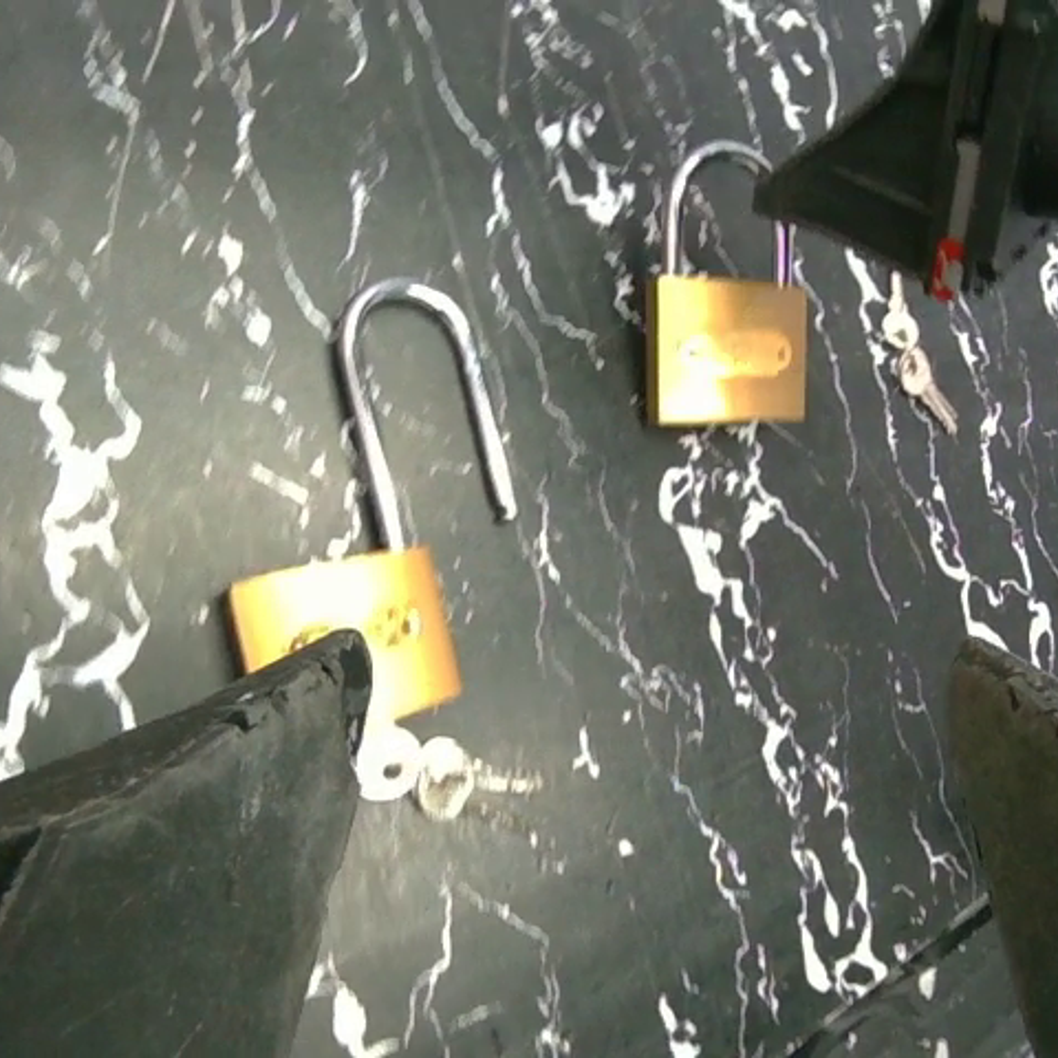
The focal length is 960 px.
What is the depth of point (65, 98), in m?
0.249
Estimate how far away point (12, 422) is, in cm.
23.2
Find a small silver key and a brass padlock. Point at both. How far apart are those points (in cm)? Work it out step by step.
Small silver key: pixel (913, 364), depth ≈ 43.6 cm
Brass padlock: pixel (726, 362), depth ≈ 34.7 cm
Difference across the image ≈ 9.2 cm
Depth difference = 43.6 - 34.7 = 8.9 cm
Total distance = √(difference across the image² + depth difference²) = √(9.2² + 8.9²) = 12.8 cm
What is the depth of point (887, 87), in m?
0.292
